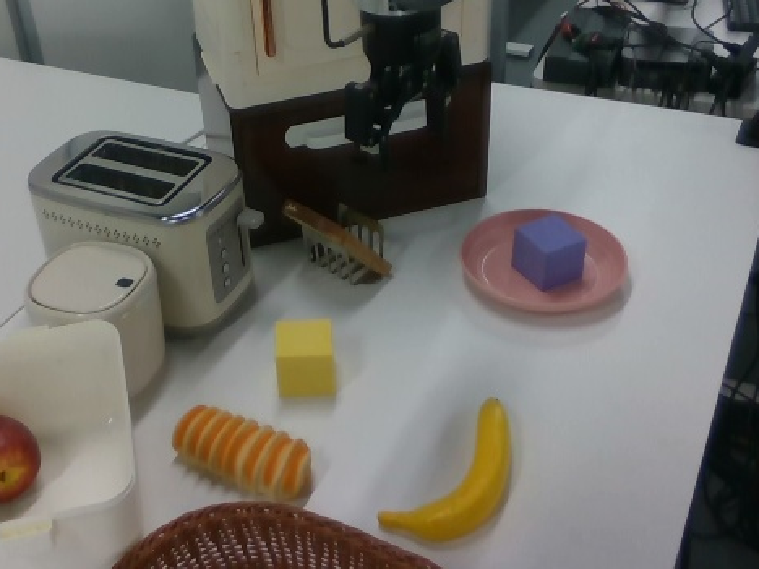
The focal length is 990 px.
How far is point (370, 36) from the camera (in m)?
0.910
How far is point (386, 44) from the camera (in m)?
0.900
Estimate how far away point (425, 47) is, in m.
0.903
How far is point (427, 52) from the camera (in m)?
0.907
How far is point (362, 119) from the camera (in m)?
0.920
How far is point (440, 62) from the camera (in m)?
0.998
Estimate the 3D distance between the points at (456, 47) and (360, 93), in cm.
13.4
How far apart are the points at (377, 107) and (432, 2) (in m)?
0.213
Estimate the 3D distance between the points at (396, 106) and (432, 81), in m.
0.053
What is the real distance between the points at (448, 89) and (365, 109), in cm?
12.6
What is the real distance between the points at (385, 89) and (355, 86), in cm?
3.1
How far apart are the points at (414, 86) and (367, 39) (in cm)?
7.4
